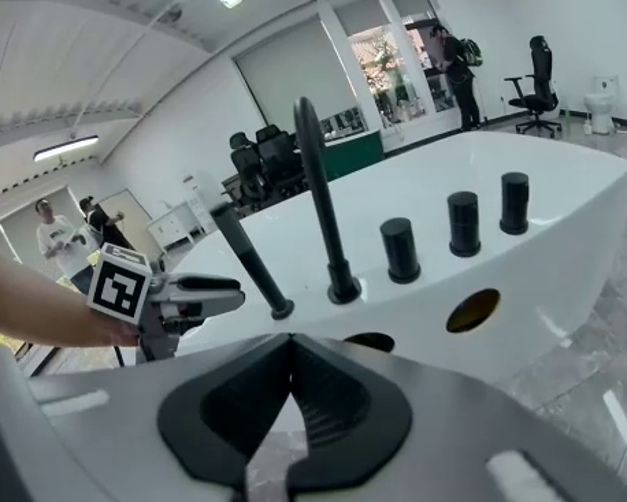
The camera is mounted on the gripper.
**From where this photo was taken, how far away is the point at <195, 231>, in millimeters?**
3969 mm.

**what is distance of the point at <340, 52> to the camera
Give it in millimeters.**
2342 mm.

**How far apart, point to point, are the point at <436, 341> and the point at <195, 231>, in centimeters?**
459.1 cm.

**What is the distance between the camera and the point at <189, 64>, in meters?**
2.233 m.

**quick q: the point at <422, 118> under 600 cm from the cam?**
Yes.

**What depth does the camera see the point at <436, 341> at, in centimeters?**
32.4 cm.

